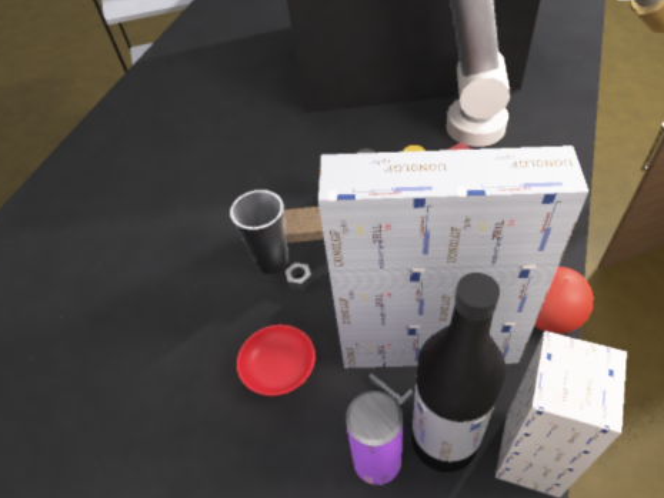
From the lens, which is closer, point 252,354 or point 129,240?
point 252,354

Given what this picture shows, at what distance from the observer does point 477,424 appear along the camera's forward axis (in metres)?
0.480

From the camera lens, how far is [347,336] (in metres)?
0.612

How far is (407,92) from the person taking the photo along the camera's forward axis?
983 mm

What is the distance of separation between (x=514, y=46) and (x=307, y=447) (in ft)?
2.416

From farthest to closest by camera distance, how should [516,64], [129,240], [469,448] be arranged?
[516,64]
[129,240]
[469,448]

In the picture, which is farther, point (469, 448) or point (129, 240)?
point (129, 240)

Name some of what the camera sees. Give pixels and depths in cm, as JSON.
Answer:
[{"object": "bowl", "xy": [276, 360], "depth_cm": 68.7}, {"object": "can", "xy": [376, 435], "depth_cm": 48.3}, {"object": "box", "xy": [439, 237], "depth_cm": 47.4}, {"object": "bottle", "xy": [459, 380], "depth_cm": 42.8}]

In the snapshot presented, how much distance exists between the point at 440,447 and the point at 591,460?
5.49 inches

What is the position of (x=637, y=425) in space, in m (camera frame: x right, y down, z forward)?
(0.779, 0.451, 1.320)

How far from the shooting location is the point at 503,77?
0.824m

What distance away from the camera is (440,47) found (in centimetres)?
92.0

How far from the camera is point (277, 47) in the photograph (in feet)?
3.751

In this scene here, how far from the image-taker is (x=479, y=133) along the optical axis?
882 mm

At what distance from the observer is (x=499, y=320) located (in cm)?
57.8

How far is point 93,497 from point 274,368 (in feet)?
0.783

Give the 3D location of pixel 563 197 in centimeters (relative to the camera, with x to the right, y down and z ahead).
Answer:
(18.7, -4.1, 43.0)

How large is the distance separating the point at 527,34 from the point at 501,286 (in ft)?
1.892
